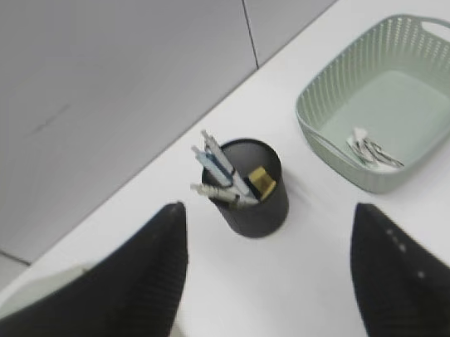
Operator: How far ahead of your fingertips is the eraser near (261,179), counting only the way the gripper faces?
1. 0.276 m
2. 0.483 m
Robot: 1
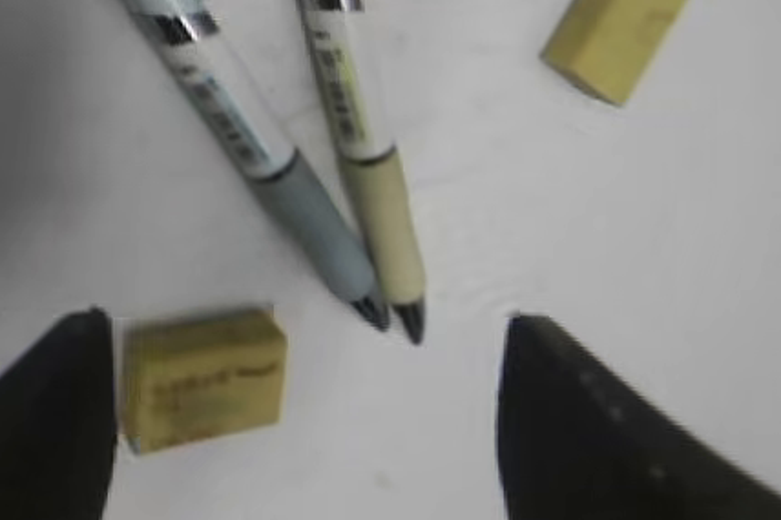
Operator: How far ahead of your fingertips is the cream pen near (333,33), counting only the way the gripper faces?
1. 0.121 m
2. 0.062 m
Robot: 2
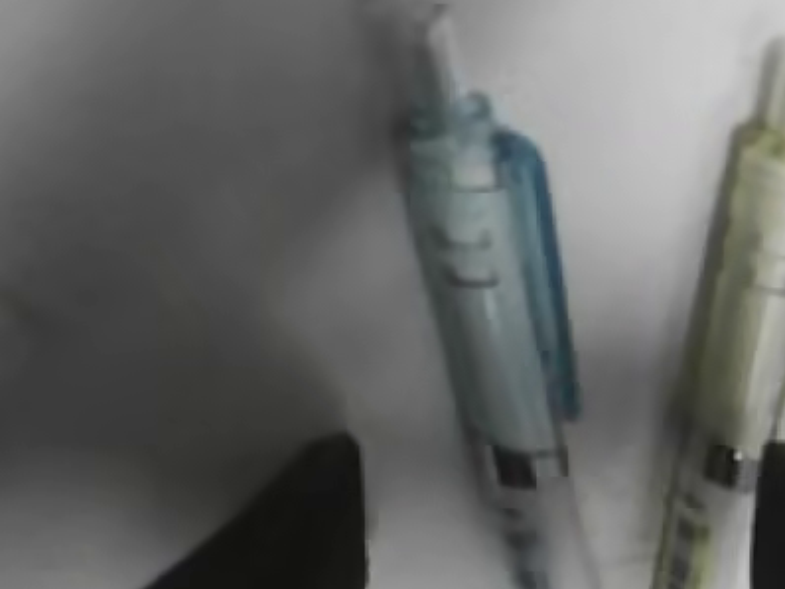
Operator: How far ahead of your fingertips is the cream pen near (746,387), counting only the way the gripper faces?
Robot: 0.009 m
